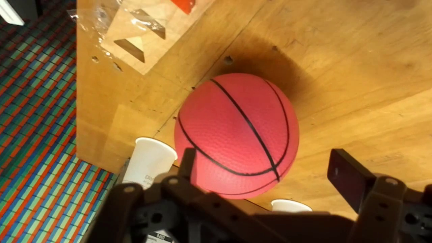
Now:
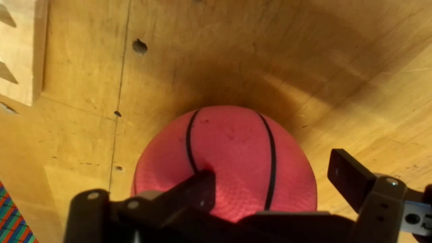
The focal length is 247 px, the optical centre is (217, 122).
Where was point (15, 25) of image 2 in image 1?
[164, 38]
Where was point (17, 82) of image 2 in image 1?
[144, 62]
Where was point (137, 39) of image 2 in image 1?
[229, 56]
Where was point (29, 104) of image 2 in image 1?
[144, 74]
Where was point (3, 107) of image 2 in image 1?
[115, 66]
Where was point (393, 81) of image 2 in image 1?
[371, 114]
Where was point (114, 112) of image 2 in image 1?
[192, 87]
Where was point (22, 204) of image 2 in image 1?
[82, 123]
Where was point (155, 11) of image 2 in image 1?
[247, 47]
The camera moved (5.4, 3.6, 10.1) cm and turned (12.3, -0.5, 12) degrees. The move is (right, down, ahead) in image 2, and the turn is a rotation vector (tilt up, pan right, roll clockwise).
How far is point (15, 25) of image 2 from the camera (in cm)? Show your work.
Same point in image 1: (164, 38)
Lens distortion: small
With the camera's turn undone = (164, 38) rotated by (-12.3, 0.5, -12) degrees = (158, 106)
Disparity in x = 158 - 15 = 143 px
Pixels from centre = 158 - 217 = -59 px
Depth = (focal length × move right - pixels from centre × move ahead) / disparity = (247 × 5.4 - (-59) × 10.1) / 143 = (1333.8 - (-595.9)) / 143 = 1929.7 / 143 = 13.5 cm
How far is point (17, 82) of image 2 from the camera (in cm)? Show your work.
Same point in image 1: (144, 62)
Lens distortion: small
With the camera's turn undone = (144, 62) rotated by (-12.3, 0.5, -12) degrees = (143, 132)
Disparity in x = 143 - 17 = 126 px
Pixels from centre = 143 - 217 = -74 px
Depth = (focal length × move right - pixels from centre × move ahead) / disparity = (247 × 5.4 - (-74) × 10.1) / 126 = (1333.8 - (-747.4)) / 126 = 2081.2 / 126 = 16.5 cm
